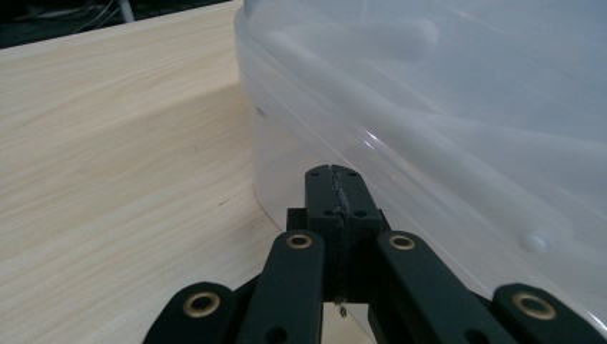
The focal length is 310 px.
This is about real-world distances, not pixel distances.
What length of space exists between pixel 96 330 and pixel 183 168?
105 millimetres

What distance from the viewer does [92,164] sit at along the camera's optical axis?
0.210m

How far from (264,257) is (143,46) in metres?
0.253

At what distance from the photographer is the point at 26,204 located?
0.187 meters

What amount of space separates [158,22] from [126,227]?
10.01 inches

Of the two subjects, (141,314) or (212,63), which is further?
(212,63)

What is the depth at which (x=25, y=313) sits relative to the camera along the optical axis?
150 millimetres

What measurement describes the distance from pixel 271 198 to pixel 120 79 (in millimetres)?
182

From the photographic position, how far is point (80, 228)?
0.591ft

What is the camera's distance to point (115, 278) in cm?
16.5

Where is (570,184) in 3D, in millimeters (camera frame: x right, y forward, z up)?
(182, 210, -8)

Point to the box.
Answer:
[444,108]

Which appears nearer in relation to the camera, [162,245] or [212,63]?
[162,245]

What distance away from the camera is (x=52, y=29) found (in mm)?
1460

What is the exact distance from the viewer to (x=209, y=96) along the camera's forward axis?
0.875 ft

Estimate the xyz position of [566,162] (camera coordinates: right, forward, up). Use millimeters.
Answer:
(187, 219, 7)

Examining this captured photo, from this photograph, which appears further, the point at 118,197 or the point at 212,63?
the point at 212,63

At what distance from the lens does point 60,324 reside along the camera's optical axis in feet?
0.490
